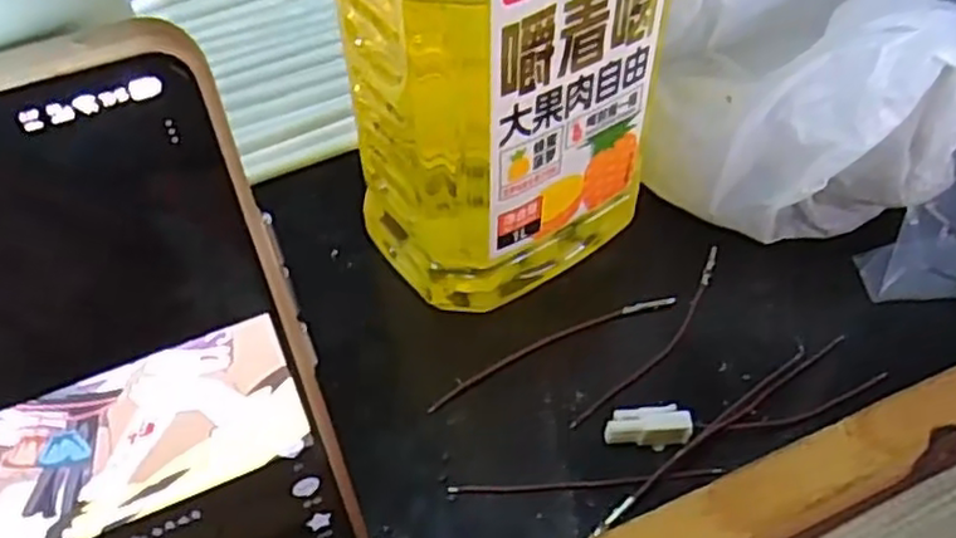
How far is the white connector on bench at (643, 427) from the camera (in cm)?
25.9
